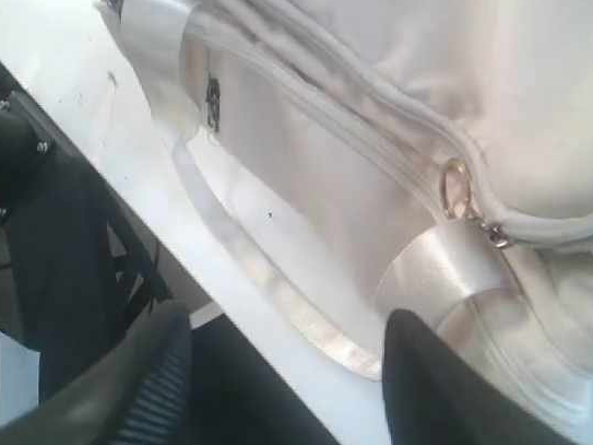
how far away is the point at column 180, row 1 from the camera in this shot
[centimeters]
around 28.2 cm
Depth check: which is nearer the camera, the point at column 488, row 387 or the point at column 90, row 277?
the point at column 488, row 387
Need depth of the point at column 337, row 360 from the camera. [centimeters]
around 35.7 cm
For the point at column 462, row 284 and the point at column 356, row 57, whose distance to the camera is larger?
the point at column 356, row 57
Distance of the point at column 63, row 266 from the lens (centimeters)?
around 49.6 cm
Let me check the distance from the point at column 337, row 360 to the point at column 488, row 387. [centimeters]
around 27.6 cm
